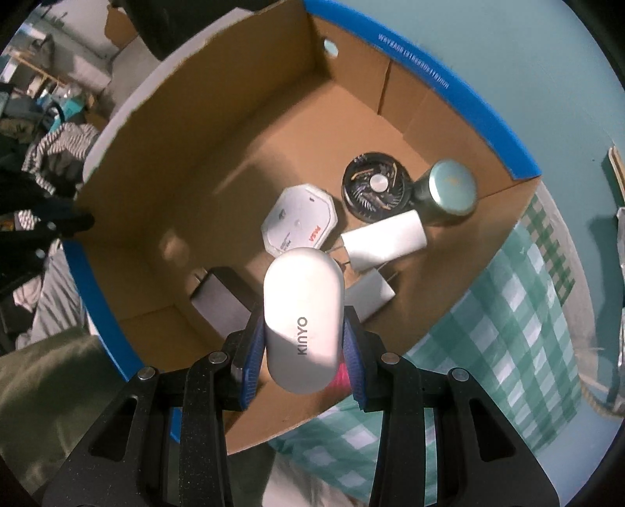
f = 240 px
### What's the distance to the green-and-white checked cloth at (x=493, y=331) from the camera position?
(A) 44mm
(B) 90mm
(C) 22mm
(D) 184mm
(D)

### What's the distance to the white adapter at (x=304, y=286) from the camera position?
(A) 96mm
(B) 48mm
(A)

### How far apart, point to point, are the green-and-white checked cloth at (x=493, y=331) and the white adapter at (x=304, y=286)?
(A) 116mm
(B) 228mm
(B)

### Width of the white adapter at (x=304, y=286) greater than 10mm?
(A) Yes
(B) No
(A)

